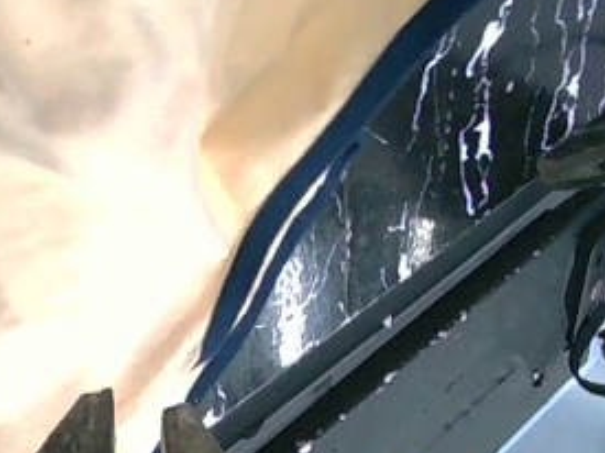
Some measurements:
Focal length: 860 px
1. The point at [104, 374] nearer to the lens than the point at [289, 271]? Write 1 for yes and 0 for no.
1
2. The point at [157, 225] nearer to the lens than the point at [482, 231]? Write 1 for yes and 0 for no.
1
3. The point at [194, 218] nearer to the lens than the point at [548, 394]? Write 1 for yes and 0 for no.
1
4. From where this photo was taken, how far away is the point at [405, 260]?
33 centimeters
